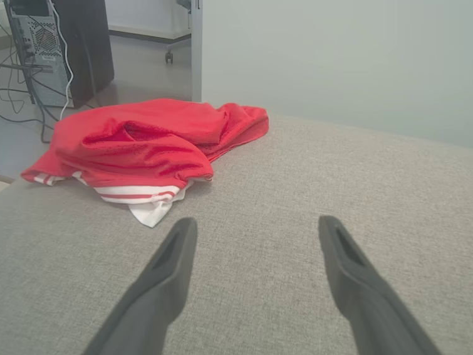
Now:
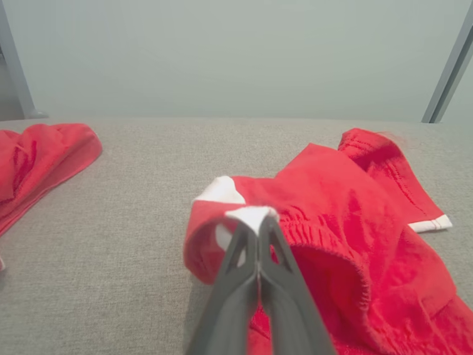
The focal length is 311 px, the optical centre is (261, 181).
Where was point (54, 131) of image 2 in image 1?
[242, 109]
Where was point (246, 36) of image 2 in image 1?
[388, 64]
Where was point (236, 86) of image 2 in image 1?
[368, 107]
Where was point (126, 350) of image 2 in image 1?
[285, 245]
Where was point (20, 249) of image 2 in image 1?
[219, 174]
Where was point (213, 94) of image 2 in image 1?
[345, 111]
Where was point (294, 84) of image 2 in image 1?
[425, 113]
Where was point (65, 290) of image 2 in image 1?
[248, 202]
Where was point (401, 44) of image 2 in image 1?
out of view
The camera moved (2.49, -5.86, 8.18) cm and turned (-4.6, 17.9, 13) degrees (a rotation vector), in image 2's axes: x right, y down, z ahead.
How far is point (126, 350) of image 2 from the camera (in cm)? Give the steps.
Same point in image 1: (285, 245)
Lens distortion: small
With the camera's turn undone = (285, 245) rotated by (4.6, -17.9, -13) degrees = (199, 224)
Parallax in y = 224 − 350 = -126 px
Pixels from centre = 224 − 181 = 43 px
Depth = (focal length × move down − pixels from centre × move ahead) ÷ parallax = (311 × (-5.86) − 43 × 8.18) ÷ (-126) = (-1822.46 − 351.74) ÷ (-126) = -2174.2 ÷ (-126) = 17.3 cm
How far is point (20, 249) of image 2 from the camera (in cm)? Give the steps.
Same point in image 1: (219, 174)
Lens distortion: too large to triangulate
Depth ≈ 21.1 cm
